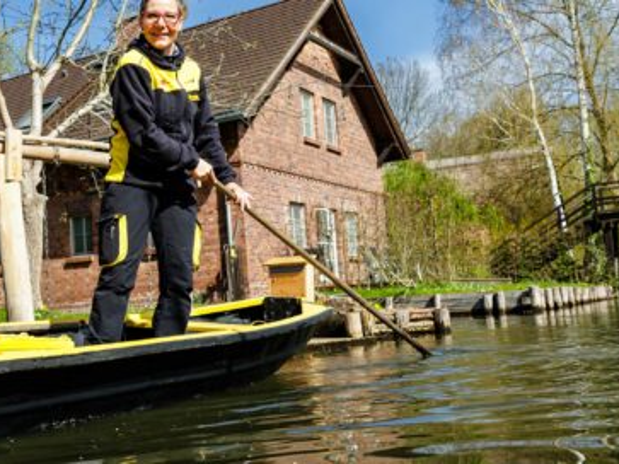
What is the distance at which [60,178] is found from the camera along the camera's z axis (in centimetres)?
1733

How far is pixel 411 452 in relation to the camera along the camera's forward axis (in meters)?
2.76

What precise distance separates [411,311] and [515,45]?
674 inches

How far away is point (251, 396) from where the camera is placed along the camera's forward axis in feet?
15.3

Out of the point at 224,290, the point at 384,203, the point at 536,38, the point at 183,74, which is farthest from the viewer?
the point at 536,38

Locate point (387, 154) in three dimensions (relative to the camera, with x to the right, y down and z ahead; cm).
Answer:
(199, -200, 2218)

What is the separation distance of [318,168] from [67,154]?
484 inches

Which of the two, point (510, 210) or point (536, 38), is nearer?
point (536, 38)

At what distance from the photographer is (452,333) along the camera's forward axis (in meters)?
9.86

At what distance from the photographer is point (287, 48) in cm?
1635

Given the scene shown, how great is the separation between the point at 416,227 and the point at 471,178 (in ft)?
64.8

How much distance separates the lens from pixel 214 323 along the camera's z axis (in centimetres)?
556

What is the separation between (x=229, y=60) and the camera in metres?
17.3

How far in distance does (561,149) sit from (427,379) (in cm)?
2599

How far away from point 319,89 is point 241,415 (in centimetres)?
1566

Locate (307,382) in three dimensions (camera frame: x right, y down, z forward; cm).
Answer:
(-1, 94, 532)

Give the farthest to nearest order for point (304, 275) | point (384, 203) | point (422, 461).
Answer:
point (384, 203) > point (304, 275) > point (422, 461)

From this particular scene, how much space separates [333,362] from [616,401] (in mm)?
3326

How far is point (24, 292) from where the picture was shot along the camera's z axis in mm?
6596

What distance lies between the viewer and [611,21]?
2495cm

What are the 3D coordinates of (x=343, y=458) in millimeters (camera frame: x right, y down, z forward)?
(106, 718, 2726)

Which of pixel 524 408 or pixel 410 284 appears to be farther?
pixel 410 284

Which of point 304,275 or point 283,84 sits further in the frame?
point 283,84
